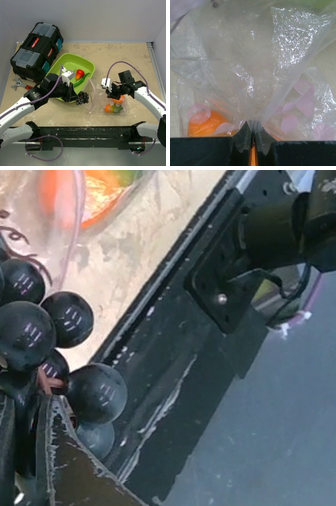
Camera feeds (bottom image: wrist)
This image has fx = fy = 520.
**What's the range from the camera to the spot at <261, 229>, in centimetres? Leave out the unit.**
48.6

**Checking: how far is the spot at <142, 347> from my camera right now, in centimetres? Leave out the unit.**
42.8

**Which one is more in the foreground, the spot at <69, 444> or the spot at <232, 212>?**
spot at <69, 444>

